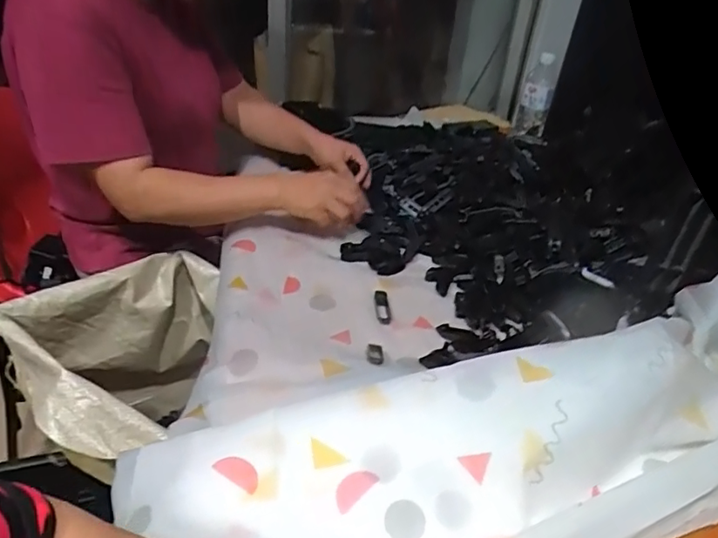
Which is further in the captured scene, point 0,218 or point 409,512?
point 0,218

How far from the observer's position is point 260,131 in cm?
108.0

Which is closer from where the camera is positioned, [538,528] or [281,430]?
[538,528]

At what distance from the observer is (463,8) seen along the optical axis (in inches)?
73.56

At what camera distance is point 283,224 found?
775 millimetres

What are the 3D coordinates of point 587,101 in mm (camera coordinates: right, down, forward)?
(433, -318, 1033)

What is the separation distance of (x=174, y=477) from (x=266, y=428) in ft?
0.258

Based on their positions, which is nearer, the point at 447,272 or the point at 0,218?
the point at 447,272

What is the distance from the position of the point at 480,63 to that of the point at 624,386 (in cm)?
168.2

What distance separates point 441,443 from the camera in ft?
1.452

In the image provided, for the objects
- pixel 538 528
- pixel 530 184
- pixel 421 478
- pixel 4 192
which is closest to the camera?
pixel 538 528

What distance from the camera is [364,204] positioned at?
2.600 feet

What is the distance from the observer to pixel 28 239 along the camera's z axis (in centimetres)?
103.0

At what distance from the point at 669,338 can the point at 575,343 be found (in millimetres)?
78

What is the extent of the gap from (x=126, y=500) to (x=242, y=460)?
3.58 inches

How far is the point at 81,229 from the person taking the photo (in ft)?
2.765

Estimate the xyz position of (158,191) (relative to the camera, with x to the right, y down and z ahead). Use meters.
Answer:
(-0.259, -0.099, 0.703)

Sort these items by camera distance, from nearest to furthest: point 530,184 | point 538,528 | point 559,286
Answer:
point 538,528, point 559,286, point 530,184

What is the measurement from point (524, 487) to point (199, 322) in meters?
0.597

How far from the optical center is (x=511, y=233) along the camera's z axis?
74.0 centimetres

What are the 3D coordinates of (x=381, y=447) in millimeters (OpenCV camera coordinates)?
(18, 146, 443)

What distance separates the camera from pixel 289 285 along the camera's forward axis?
27.31 inches

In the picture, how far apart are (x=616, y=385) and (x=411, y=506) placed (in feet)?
0.639
